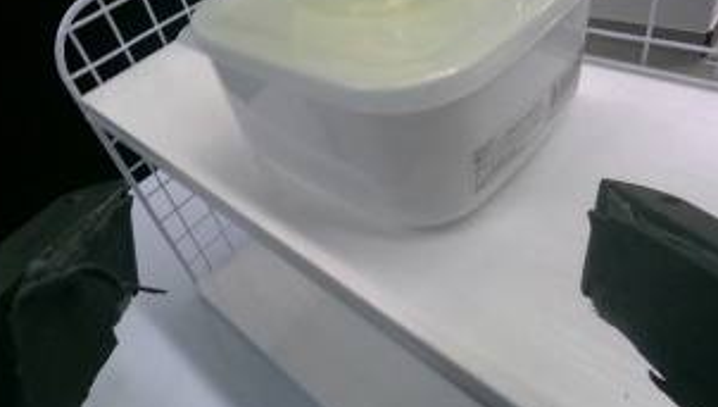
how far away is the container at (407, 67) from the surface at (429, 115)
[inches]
0.5

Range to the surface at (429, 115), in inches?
5.3

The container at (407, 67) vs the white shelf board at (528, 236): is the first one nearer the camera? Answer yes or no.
Yes.

